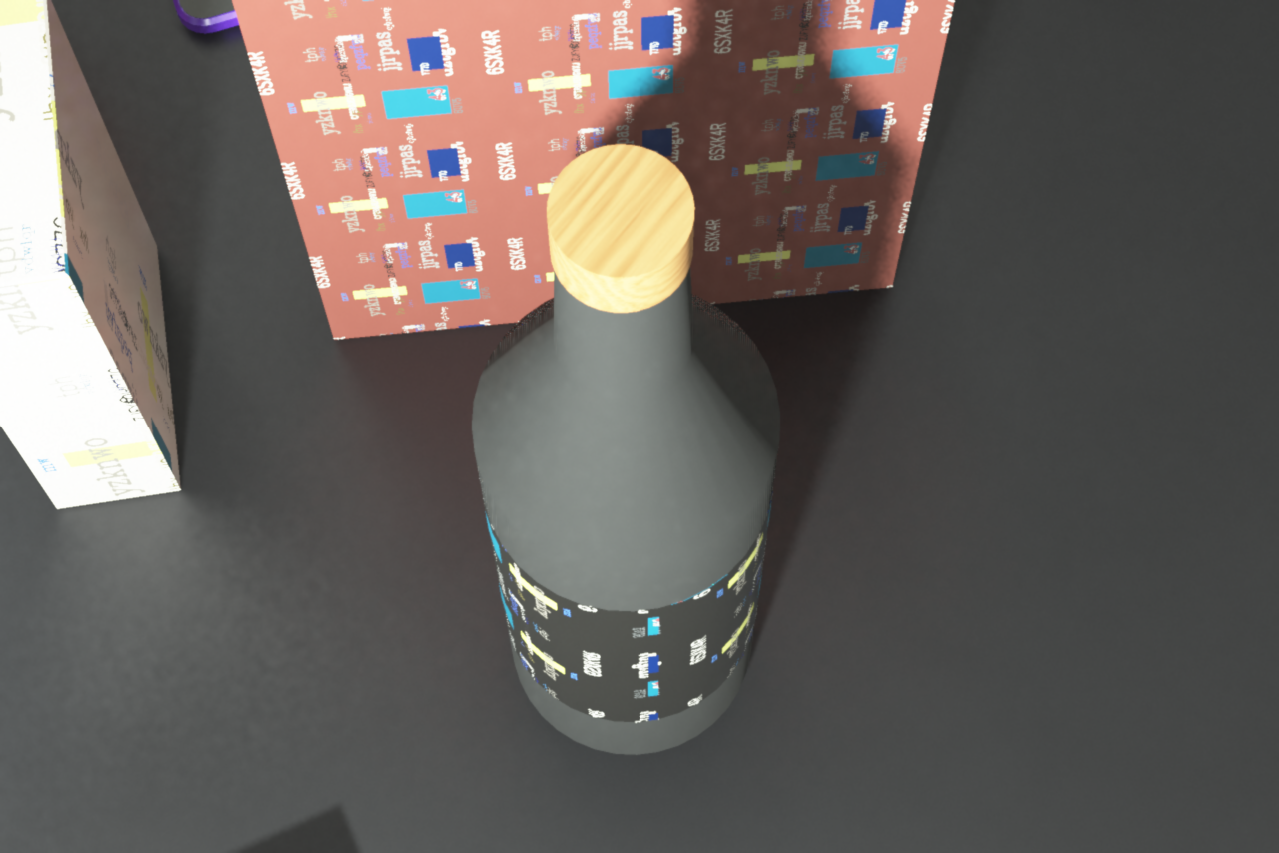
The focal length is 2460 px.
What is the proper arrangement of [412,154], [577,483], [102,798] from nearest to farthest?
[577,483] < [412,154] < [102,798]

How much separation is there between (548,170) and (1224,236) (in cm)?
24.9

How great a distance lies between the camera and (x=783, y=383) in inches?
31.81

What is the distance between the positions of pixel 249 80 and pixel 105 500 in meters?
0.160

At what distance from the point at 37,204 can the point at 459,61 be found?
118 millimetres

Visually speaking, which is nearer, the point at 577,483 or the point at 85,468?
the point at 577,483

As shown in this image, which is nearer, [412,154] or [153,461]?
[412,154]

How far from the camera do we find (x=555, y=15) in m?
0.638

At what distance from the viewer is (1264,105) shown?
84.5cm

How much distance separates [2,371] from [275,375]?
0.134 meters

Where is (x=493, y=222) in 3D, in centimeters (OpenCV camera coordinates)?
(-4.4, -6.2, 74.5)

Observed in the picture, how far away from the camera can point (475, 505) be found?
2.600 feet

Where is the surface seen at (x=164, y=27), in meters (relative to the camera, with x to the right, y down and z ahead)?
(-0.166, -0.140, 0.858)

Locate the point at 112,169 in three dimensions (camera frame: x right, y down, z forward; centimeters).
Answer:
(-16.1, -7.9, 75.0)

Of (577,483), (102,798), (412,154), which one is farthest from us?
(102,798)

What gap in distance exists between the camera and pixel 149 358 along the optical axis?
768 mm

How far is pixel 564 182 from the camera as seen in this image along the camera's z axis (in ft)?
1.635

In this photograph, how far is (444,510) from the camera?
2.598 feet

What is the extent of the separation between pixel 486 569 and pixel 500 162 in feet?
0.471

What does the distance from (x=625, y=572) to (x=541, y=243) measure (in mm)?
194

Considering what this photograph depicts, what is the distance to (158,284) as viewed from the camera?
81.6cm

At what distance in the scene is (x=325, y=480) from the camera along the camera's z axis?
2.611ft

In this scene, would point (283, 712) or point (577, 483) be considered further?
point (283, 712)
